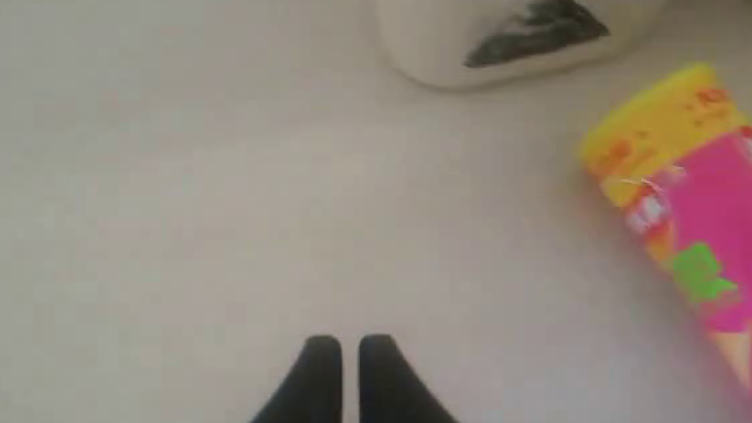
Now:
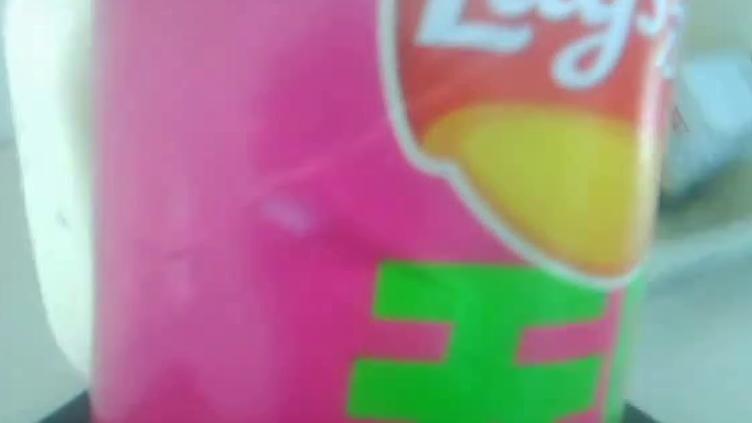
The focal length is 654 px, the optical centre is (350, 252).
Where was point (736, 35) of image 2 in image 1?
out of view
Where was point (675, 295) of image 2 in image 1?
out of view
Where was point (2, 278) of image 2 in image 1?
out of view
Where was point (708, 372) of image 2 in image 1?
out of view
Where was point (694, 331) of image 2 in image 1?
out of view
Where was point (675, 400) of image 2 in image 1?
out of view
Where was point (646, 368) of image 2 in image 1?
out of view
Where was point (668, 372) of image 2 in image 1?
out of view
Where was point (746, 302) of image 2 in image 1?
out of view
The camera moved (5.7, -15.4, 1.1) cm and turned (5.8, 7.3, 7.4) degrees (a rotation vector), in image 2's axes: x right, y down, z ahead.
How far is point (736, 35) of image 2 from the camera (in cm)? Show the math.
In image 1: out of view, so can't triangulate
Estimated depth ≈ 36.7 cm
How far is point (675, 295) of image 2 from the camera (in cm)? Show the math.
In image 1: out of view, so can't triangulate
Estimated depth ≈ 42.0 cm
